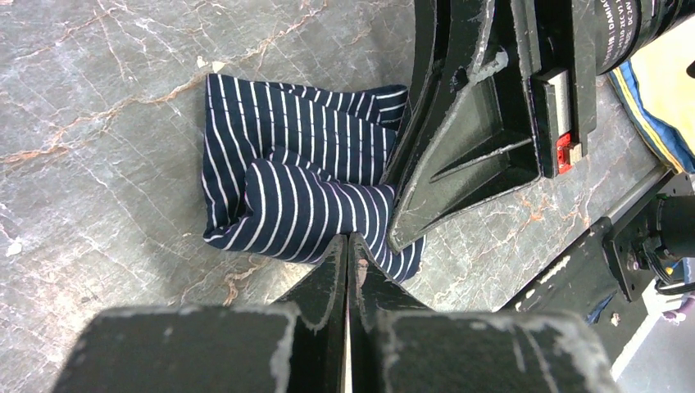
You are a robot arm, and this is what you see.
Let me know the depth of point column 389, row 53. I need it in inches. 8.8 in
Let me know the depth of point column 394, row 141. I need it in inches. 7.9 in
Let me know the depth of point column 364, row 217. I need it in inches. 6.1 in
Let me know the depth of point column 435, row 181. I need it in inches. 6.5 in
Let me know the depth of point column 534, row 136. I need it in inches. 6.1 in
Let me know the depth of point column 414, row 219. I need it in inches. 6.7 in
